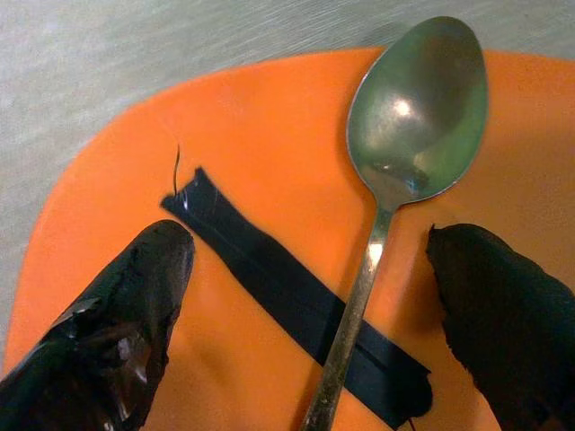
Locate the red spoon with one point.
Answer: This image doesn't seem to have a red spoon in it.
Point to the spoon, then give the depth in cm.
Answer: (415, 116), 11 centimeters
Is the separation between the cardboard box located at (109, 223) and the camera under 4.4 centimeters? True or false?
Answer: I'd need a view that shows the cardboard box, and this one doesn't.
